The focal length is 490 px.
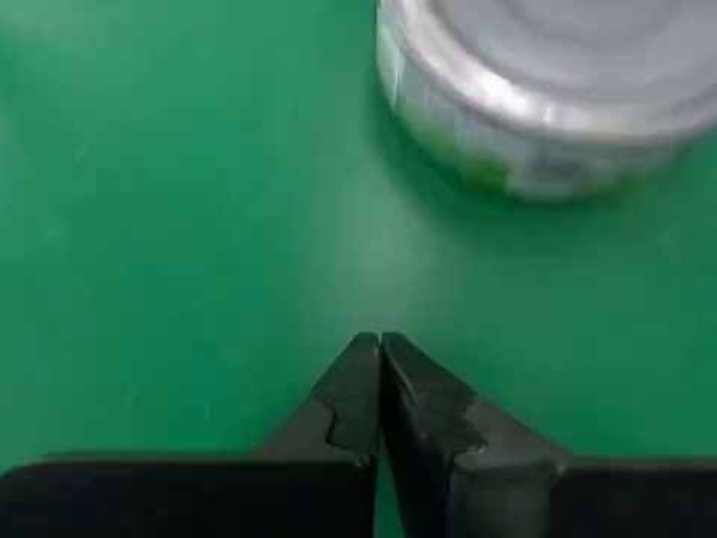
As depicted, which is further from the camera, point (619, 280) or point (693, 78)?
point (619, 280)

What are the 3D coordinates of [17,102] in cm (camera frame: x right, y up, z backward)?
(-9.2, 4.5, -12.5)

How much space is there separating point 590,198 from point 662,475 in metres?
0.09

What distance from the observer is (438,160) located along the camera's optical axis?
0.12 metres

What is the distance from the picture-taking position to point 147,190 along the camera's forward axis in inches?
4.70

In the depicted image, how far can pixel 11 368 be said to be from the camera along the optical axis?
0.360 feet

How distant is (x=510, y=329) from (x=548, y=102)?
49mm

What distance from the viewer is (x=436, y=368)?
85 millimetres

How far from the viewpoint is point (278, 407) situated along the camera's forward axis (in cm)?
10.7

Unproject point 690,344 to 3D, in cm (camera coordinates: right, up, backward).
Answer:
(7.3, -1.7, -10.9)

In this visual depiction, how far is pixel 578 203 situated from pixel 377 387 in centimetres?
7.0

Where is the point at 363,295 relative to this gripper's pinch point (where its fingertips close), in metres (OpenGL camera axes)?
(-0.004, 0.014, -0.002)

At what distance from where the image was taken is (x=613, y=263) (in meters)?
0.11

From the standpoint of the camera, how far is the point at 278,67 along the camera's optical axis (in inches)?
5.00

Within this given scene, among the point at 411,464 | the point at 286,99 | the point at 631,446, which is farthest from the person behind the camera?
the point at 286,99

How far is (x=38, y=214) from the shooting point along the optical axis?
11.8 centimetres

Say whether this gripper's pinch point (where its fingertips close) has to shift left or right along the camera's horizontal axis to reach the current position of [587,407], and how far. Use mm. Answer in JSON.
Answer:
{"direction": "right", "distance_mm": 44}

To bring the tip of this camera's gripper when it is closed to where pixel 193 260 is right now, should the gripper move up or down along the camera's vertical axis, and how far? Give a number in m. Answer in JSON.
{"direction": "up", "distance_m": 0.022}

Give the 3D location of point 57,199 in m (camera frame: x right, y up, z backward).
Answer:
(-0.077, 0.018, -0.119)

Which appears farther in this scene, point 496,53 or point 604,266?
point 604,266

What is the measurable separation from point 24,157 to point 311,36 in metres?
0.08

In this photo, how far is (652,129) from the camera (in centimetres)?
7.9

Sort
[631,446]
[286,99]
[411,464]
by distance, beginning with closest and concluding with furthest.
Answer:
[411,464] → [631,446] → [286,99]

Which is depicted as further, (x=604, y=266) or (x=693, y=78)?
(x=604, y=266)

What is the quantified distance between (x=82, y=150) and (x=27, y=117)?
0.02m

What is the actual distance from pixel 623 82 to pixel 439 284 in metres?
0.05

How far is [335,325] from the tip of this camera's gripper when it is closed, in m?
0.01
